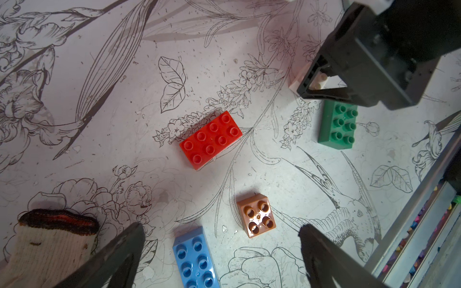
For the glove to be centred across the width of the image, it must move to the right.
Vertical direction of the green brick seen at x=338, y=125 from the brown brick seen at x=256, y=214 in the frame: up
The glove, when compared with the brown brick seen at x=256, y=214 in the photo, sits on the left.
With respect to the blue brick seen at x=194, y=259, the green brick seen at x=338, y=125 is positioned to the right in the frame.
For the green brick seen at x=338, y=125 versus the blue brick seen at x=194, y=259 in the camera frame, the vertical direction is up.
